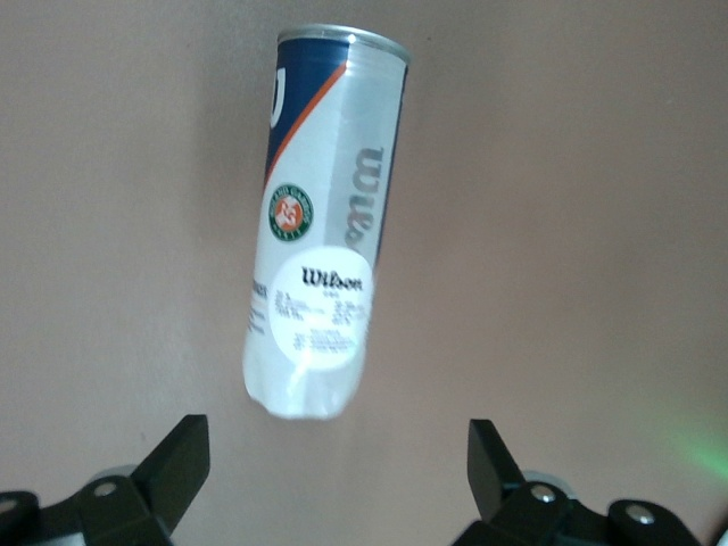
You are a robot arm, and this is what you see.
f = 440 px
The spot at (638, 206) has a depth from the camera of 37.0 cm.
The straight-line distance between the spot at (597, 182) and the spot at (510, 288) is 11.2 cm.
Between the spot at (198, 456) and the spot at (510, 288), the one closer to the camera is the spot at (198, 456).
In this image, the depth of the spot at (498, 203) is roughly 33.6 cm.
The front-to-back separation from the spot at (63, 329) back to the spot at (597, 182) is 8.0 cm.
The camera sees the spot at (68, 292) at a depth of 27.1 cm.
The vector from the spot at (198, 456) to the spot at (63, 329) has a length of 19.2 cm.
